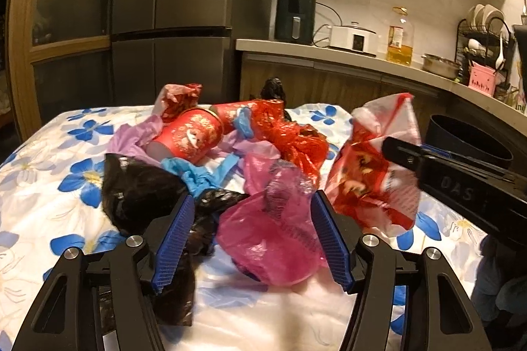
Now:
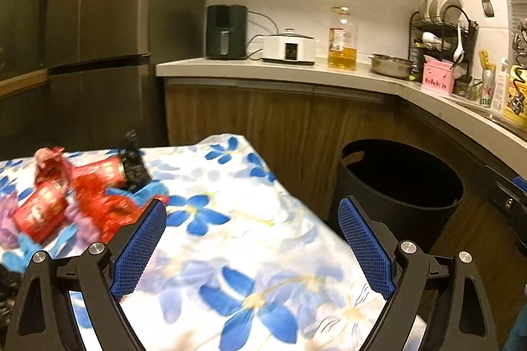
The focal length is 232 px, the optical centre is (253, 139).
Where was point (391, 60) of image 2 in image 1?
[442, 60]
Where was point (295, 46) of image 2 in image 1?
[362, 38]
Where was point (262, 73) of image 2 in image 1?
[338, 58]
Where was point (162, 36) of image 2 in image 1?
[242, 13]
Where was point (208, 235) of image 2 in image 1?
hidden
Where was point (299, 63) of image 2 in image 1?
[365, 54]
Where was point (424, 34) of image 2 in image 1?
[470, 41]
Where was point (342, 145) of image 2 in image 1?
hidden
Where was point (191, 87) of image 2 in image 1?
[270, 64]
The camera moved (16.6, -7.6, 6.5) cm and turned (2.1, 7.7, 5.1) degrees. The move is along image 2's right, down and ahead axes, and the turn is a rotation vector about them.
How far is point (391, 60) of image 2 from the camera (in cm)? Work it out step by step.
Match in image 1: (442, 60)
Lens distortion: too large to triangulate
Depth by eye ≈ 100.5 cm
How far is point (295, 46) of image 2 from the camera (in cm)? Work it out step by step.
Match in image 1: (362, 38)
Lens distortion: too large to triangulate
Depth by eye ≈ 98.8 cm
